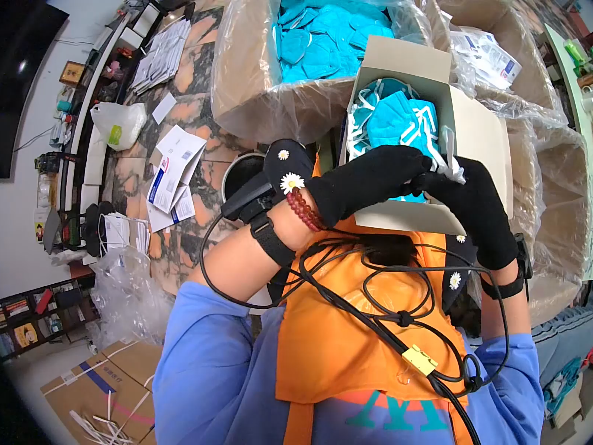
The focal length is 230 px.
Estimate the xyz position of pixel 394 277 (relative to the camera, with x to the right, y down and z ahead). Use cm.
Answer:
(15.6, 9.0, 33.5)

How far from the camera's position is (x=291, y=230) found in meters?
0.252

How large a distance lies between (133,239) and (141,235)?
0.059 meters

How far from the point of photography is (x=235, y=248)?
0.846ft

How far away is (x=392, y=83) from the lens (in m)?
0.373

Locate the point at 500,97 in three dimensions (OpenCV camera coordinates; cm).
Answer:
(49.3, -31.0, 32.2)

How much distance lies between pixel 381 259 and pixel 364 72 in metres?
0.377

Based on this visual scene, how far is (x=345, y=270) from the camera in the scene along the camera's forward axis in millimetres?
361

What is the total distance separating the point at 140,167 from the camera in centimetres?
114.9

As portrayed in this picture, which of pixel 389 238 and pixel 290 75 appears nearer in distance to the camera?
pixel 389 238

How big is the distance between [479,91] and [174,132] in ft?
4.288

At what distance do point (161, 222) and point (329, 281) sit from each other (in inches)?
44.43

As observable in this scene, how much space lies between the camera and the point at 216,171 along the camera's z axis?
107.3 centimetres

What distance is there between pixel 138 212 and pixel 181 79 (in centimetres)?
85.8

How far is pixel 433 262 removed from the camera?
0.396 meters

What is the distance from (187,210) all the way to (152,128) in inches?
23.63

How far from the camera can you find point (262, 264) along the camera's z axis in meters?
0.258

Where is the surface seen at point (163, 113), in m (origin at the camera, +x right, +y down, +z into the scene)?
(-0.819, -0.637, 1.086)

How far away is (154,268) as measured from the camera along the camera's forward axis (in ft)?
3.830
